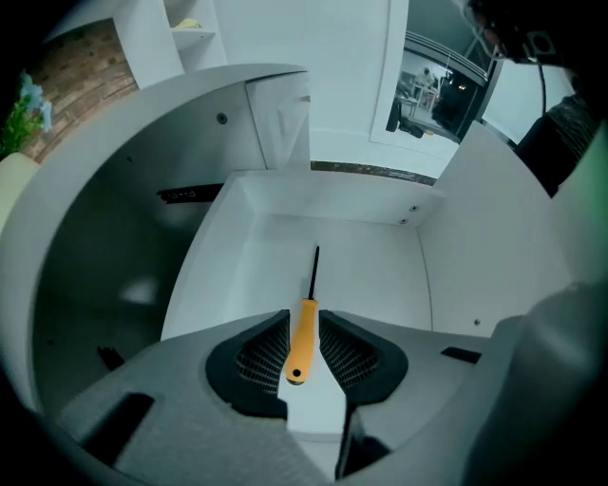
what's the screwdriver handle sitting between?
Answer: The handle is between the two black ribbed gripper fingers.
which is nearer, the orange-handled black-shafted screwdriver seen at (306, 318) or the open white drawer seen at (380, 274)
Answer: the orange-handled black-shafted screwdriver
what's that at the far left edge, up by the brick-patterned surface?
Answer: It's a plant or bunch of flowers with green leaves and pale blue petals.
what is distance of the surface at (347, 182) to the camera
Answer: 6.6 in
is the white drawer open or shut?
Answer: Open, pulled out
